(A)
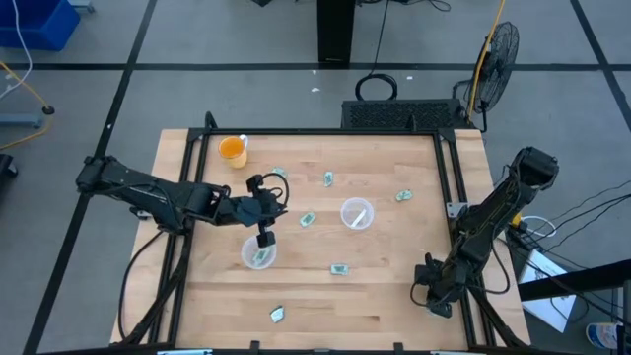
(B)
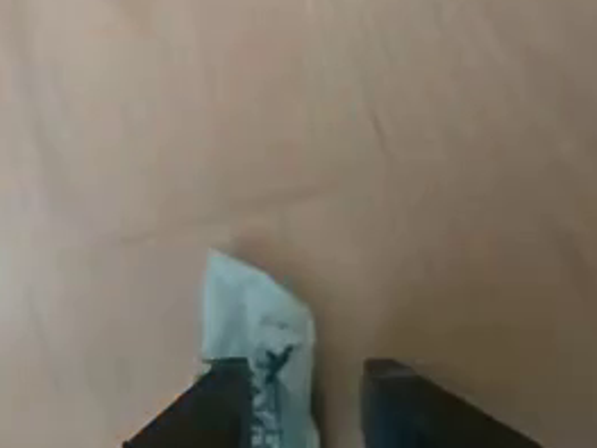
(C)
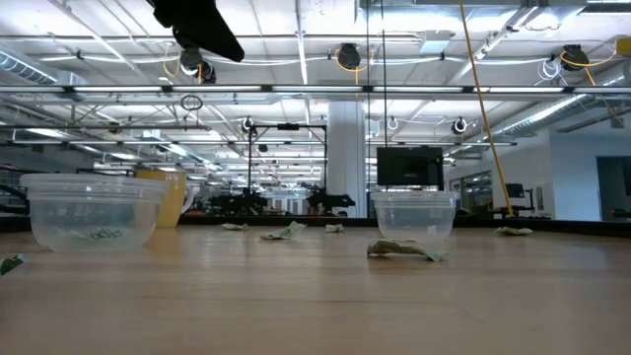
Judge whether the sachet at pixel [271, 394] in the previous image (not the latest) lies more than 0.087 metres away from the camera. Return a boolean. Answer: true
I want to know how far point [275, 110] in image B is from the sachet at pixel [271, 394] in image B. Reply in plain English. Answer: My estimate is 0.044 metres.
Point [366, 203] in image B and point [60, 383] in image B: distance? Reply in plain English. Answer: Around 0.078 metres.
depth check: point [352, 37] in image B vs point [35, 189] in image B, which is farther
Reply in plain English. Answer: It's point [35, 189] in image B.
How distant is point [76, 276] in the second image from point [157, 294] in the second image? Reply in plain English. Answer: roughly 0.020 metres
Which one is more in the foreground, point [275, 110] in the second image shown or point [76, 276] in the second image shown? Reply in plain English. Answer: point [275, 110] in the second image shown
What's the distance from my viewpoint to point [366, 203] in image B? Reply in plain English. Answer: Close to 0.106 metres.
